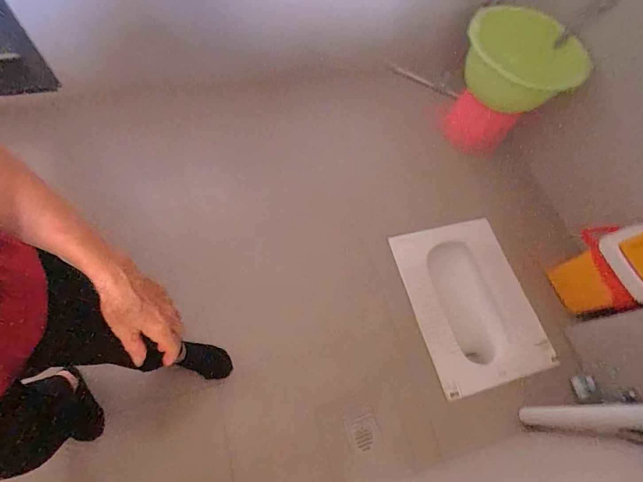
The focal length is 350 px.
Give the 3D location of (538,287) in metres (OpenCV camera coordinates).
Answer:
(0.851, 0.183, 1.362)

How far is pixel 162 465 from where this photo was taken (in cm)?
102.2

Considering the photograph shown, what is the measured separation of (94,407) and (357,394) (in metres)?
0.759

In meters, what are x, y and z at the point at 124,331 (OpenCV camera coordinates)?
(-0.227, 0.104, 0.400)

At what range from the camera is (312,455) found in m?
1.050

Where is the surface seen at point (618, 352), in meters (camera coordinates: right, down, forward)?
(0.962, 0.361, 1.126)

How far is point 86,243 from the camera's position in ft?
1.194

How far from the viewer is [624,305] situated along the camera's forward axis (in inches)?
44.28

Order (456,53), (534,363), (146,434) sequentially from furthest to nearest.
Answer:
(456,53) > (534,363) > (146,434)

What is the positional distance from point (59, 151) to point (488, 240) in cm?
155.0

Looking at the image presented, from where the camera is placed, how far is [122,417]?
1.050m

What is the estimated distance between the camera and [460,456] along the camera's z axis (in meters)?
1.019

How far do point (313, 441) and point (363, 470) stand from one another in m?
0.166

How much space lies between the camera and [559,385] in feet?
3.827

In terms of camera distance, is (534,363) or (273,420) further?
(534,363)

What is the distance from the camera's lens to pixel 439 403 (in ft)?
3.678

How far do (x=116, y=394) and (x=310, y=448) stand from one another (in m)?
0.615

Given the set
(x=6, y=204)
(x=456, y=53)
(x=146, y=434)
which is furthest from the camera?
(x=456, y=53)

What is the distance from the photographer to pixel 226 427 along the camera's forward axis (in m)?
1.068

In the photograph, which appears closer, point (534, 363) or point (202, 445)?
point (202, 445)

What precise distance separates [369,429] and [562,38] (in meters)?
1.550

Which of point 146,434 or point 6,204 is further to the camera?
point 146,434

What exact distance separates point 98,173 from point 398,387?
3.832 feet
